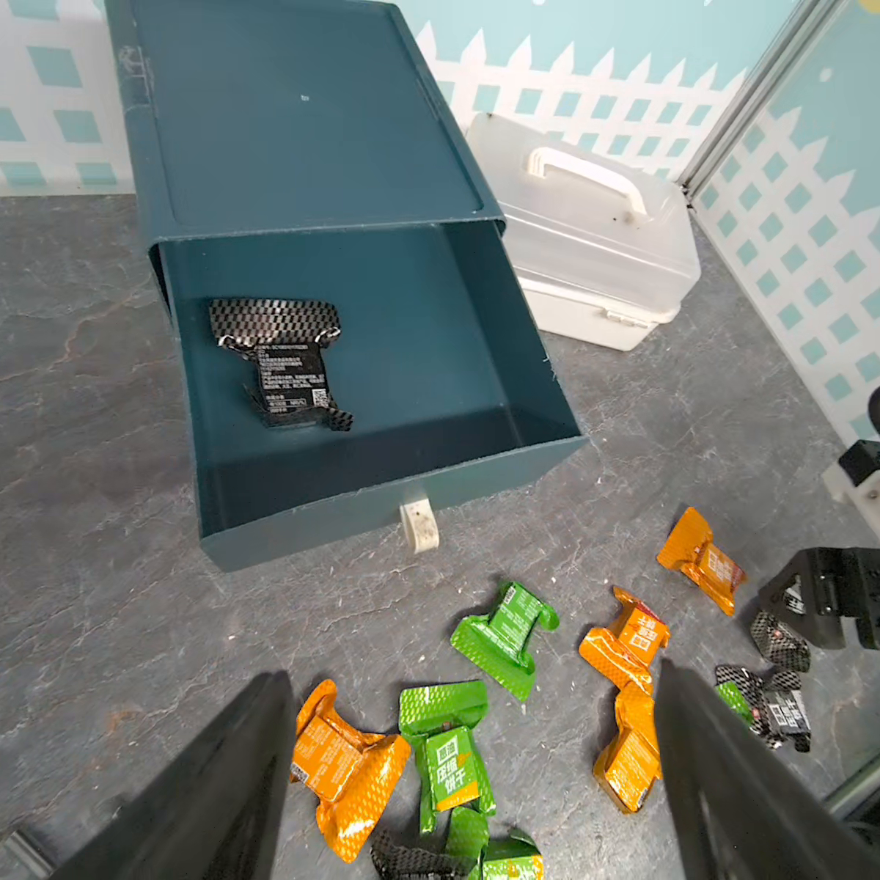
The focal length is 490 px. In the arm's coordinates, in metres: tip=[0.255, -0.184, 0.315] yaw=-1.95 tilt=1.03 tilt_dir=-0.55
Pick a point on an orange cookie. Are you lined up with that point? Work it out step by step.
Orange cookie: pixel (345, 760)
Going straight down, the gripper lands at: (352, 730)
Gap right in the image ≈ -0.003 m
Gap up in the image ≈ -0.016 m
Image right, in the arm's axes = (cos(yaw), sin(yaw)) = (cos(-1.95), sin(-1.95)) = (-0.370, -0.929)
Image up, in the arm's axes = (-sin(yaw), cos(yaw)) = (0.929, -0.370)
Move = gap right * image right + gap up * image up = -0.003 * (-0.370, -0.929) + (-0.016) * (0.929, -0.370) = (-0.014, 0.009) m
New position = tip + move = (0.255, -0.184) + (-0.014, 0.009) = (0.241, -0.175) m
Length of the move = sqrt((-0.014)^2 + 0.009^2) = 0.017 m
Lined up (within 0.02 m)? 0.017 < 0.02, so yes
